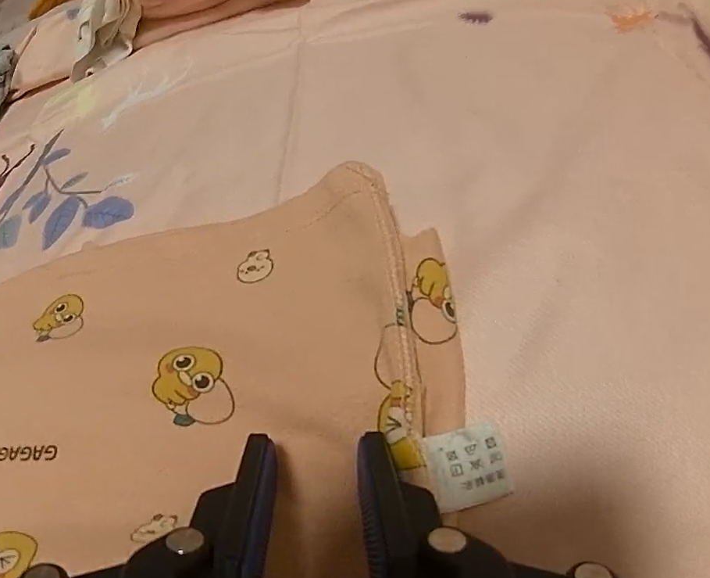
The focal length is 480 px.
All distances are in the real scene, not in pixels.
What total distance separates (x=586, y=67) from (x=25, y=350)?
311mm

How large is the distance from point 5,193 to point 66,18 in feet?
1.12

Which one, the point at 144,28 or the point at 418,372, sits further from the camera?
the point at 144,28

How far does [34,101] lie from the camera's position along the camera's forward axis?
447 millimetres

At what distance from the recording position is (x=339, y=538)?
0.10m

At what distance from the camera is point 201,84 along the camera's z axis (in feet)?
1.01

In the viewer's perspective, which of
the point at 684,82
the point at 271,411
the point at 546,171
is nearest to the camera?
the point at 271,411

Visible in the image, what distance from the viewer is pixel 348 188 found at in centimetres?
17.9

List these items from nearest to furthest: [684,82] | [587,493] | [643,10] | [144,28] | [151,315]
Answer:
[587,493] < [151,315] < [684,82] < [643,10] < [144,28]

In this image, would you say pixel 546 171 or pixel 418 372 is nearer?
pixel 418 372

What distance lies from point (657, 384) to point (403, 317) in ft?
0.26

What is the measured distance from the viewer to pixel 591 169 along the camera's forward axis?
175mm

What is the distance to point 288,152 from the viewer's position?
220 mm

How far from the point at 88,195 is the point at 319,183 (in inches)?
5.88

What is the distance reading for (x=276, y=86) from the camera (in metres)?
0.28

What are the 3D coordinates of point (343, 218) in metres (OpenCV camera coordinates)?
(-0.004, -0.025, 0.172)

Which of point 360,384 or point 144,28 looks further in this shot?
point 144,28

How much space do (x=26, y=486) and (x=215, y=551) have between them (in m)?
0.09

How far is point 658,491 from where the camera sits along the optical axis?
96 millimetres

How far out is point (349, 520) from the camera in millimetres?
103

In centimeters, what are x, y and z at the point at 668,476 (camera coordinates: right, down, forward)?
(8.2, 4.6, 9.7)

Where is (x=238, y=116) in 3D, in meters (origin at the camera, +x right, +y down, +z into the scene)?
(-0.065, -0.099, 0.257)

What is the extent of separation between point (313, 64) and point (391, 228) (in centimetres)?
17.7
